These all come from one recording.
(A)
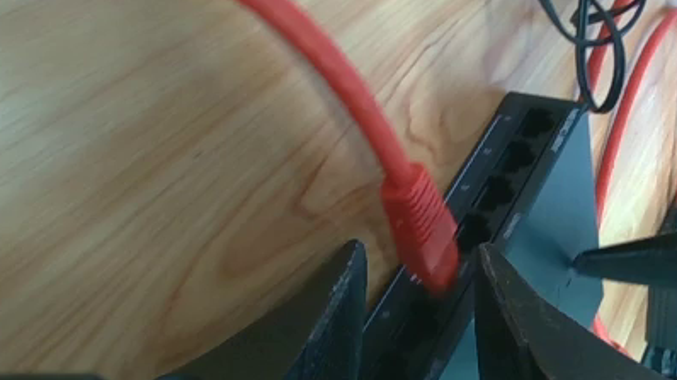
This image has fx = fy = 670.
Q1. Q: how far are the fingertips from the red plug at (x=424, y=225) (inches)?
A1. 0.3 inches.

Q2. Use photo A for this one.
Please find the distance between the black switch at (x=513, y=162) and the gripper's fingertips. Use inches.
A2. 2.2 inches.

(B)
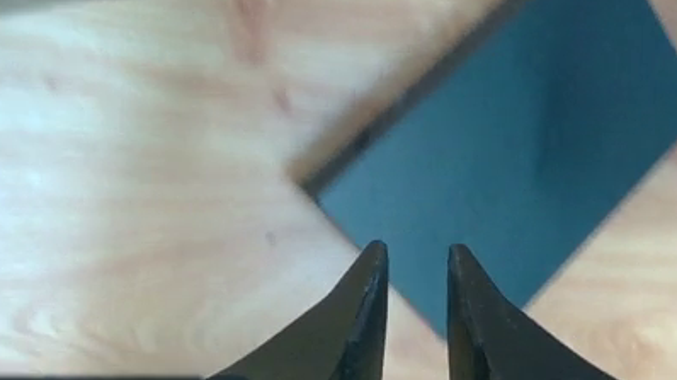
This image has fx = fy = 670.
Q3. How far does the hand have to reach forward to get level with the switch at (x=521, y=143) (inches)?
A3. 3.8 inches.

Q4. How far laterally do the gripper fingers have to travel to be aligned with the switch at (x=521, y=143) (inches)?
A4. Right 1.6 inches.

